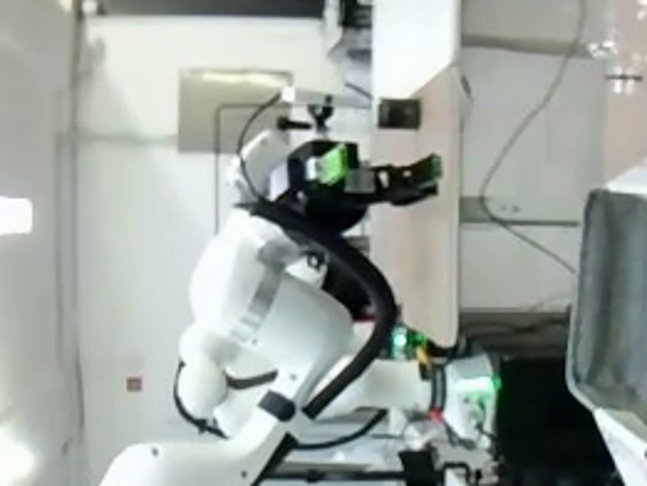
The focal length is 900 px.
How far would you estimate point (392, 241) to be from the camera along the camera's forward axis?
236.9 centimetres

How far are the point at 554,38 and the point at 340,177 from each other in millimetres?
2168

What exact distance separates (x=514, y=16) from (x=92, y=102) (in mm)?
3950

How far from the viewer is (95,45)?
6110mm

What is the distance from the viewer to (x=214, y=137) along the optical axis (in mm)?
6175

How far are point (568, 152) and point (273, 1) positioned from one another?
4019 millimetres

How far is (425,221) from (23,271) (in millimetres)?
3318

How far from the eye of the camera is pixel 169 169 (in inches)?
241.68

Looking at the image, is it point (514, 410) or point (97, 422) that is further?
point (97, 422)

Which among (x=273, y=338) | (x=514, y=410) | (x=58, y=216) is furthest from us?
(x=58, y=216)

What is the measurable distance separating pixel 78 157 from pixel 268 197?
548.2 centimetres

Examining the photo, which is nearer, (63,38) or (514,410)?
(514,410)

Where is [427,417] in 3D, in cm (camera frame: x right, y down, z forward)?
(26.1, 43.9, 223.4)

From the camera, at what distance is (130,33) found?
20.130 ft

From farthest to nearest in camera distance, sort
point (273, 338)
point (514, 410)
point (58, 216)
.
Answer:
point (58, 216)
point (514, 410)
point (273, 338)

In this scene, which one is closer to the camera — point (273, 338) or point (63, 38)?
point (273, 338)

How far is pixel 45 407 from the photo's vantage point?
5.136m

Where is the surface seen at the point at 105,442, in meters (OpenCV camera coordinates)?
(-1.527, 1.357, 6.032)

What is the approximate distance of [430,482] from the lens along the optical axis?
2.203m

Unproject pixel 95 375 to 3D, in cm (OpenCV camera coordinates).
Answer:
(-157.7, 88.8, 603.4)

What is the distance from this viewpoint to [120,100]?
6120mm

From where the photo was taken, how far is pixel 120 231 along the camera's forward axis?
608.6 centimetres

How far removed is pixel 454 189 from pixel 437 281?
21.3 cm
